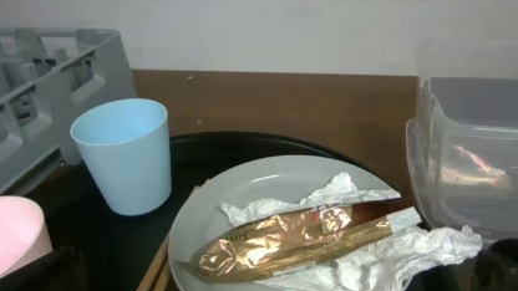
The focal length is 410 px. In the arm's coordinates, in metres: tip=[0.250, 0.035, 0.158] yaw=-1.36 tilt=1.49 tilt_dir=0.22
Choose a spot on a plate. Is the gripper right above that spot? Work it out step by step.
Plate: at (283, 178)
Spot straight below the gripper: below the picture
Offset right in the picture ≈ -0.002 m
Offset up in the picture ≈ 0.242 m
Picture right, in the arm's axes = (cos(yaw), sin(yaw)) = (cos(-1.36), sin(-1.36)) = (0.209, -0.978)
Picture up, in the arm's axes = (-sin(yaw), cos(yaw)) = (0.978, 0.209)
Move = offset right × picture right + offset up × picture up = -0.002 × (0.209, -0.978) + 0.242 × (0.978, 0.209) = (0.236, 0.053) m
Target = tip + move = (0.250, 0.035) + (0.236, 0.053) = (0.486, 0.088) m
Length of the move = √(0.236² + 0.053²) = 0.242 m
Lined up (within 0.02 m)? 0.242 ≥ 0.02, so no
